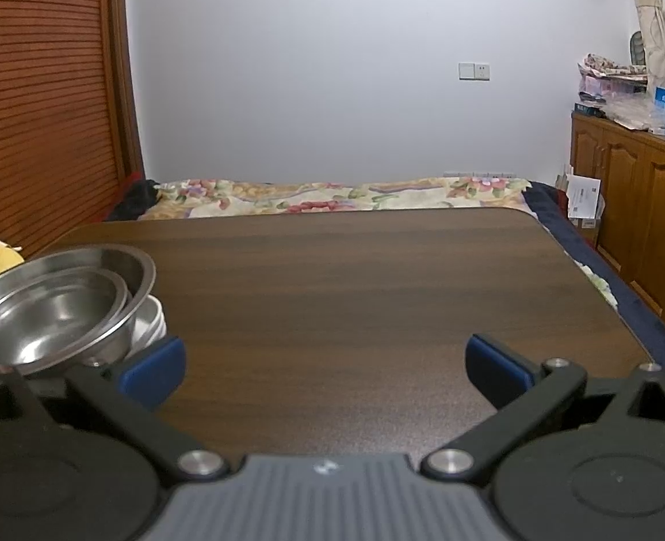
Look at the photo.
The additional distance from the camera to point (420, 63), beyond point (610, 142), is 0.38 m.
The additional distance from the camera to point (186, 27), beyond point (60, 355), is 1.84 m.
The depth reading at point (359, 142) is 2.24 m.
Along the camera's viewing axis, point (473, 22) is 1.88 m out.
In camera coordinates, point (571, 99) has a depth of 1.97 m.
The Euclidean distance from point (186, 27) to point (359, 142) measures 1.21 m.
